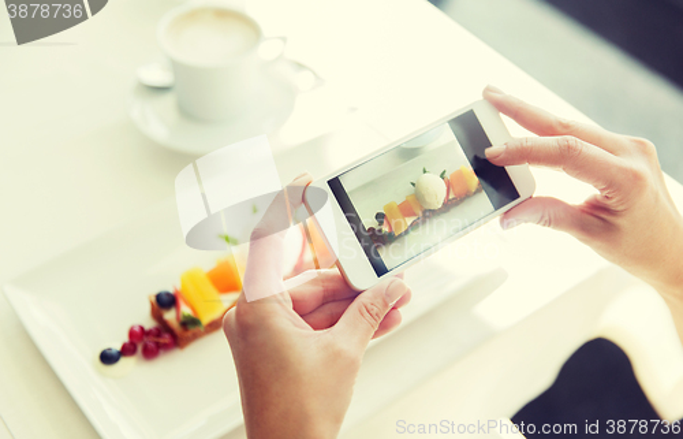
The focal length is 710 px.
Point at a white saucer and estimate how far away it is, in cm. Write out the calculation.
Position in the image: (211, 133)
Edge pixels: (135, 123), (293, 108)
Size in the image = √((293 - 135)² + (123 - 108)²) = 159 px
Real size ≈ 12.3 cm
Distance = focal length · real size / size in the image = 710 · 12.3 / 159 = 54.9 cm
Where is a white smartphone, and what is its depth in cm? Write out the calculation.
Position in the image: (417, 194)
Edge pixels: (327, 244), (510, 137)
Size in the image = √((510 - 327)² + (244 - 137)²) = 212 px
Real size ≈ 13.9 cm
Distance = focal length · real size / size in the image = 710 · 13.9 / 212 = 46.6 cm
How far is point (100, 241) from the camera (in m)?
0.485
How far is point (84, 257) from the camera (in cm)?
48.0
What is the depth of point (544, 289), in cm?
49.9
